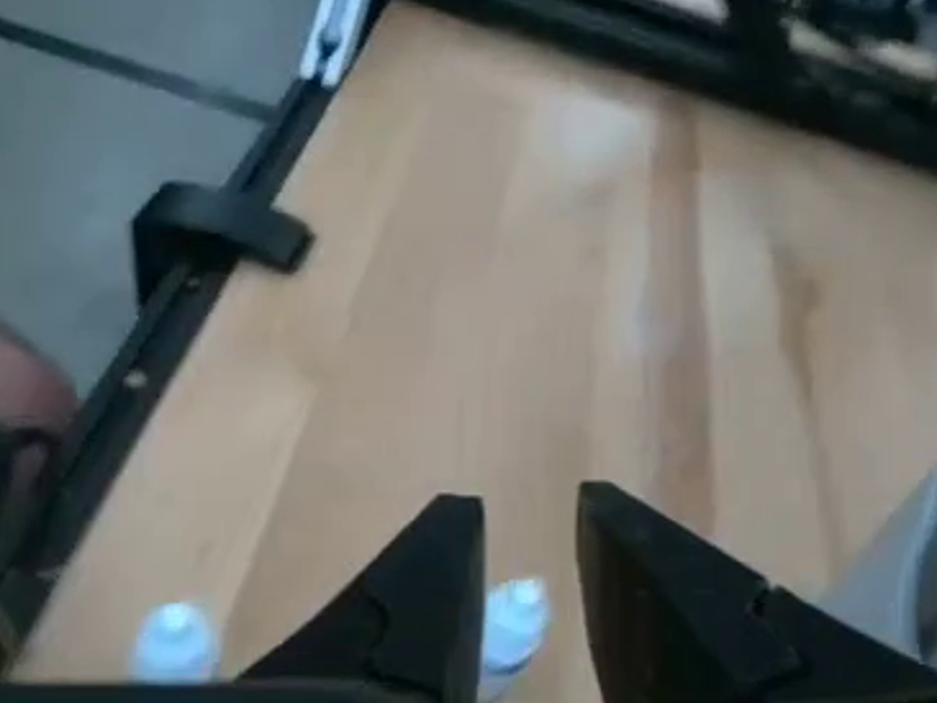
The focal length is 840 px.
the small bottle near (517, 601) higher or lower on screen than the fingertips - lower
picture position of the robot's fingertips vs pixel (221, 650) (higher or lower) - higher
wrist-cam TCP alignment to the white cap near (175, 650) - left by 0.066 meters; down by 0.056 meters
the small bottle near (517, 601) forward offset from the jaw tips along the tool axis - 0.064 meters
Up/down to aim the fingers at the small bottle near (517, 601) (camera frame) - down
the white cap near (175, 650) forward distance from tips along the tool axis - 0.041 meters
